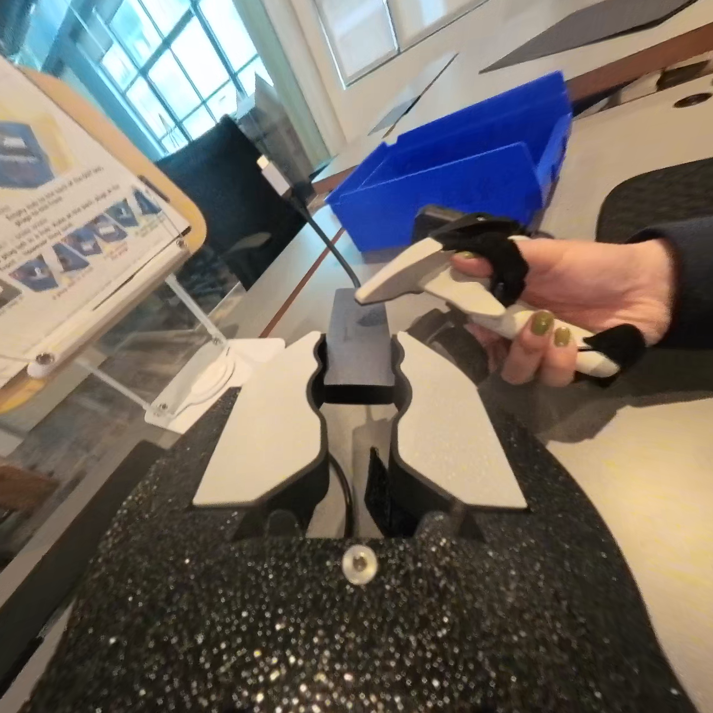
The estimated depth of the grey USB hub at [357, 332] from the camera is 0.156m.
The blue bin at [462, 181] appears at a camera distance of 0.347m.
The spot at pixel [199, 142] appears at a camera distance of 1.081m.
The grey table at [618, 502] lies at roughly 0.169m from the camera.
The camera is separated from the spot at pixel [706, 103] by 0.374m.
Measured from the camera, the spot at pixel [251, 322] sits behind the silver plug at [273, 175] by 0.374m.
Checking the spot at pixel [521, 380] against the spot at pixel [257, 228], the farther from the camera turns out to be the spot at pixel [257, 228].
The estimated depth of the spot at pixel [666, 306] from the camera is 0.169m.
